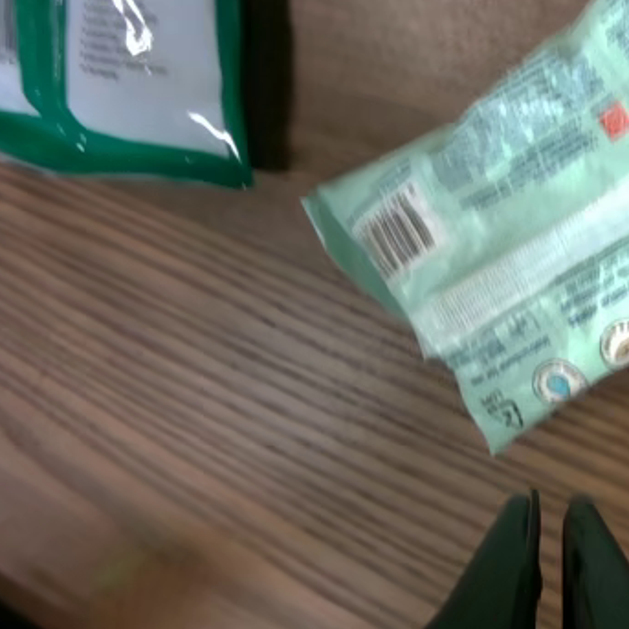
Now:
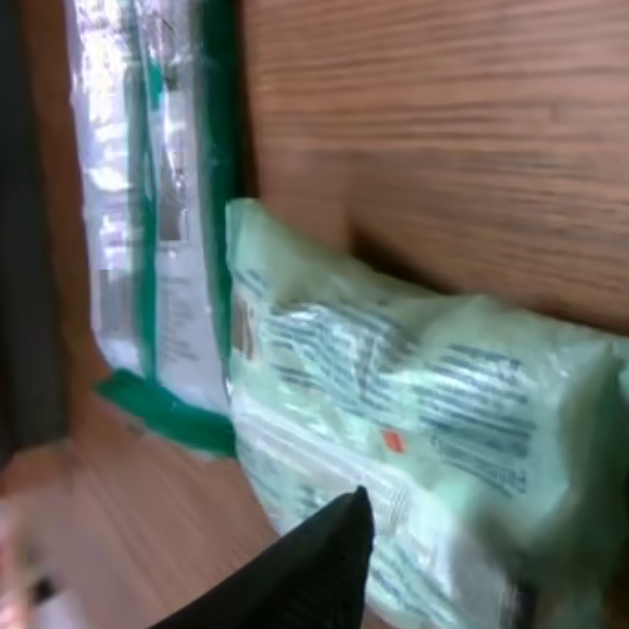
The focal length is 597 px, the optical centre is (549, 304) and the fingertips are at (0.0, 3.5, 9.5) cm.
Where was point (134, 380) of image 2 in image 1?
[2, 114]
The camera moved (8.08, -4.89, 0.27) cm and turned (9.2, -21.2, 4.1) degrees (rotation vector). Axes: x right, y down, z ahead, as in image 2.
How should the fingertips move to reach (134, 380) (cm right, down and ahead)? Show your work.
Match in image 1: (2, 114)
Lens distortion: small
Corrected for the turn = (2, 114) rotated by (-9.2, 21.2, -4.1) degrees = (319, 267)
Shift in x = 319 - 134 = 185 px
Pixels from centre = 319 - 549 = -230 px
Depth = (focal length * move right - pixels from centre * move ahead) / shift = (597 * 8.08 - (-230) * 0.27) / 185 = (4823.76 - (-62.1)) / 185 = 4885.86 / 185 = 26.4 cm
Right of the camera ≈ -18.6 cm
Down from the camera ≈ 3.4 cm
From the fingertips = (right, down, depth) - fingertips = (-18.6, 3.4, 26.4) - (0.0, 3.5, 9.5) = (-18.6, -0.1, 16.9) cm
Between the fingers? no
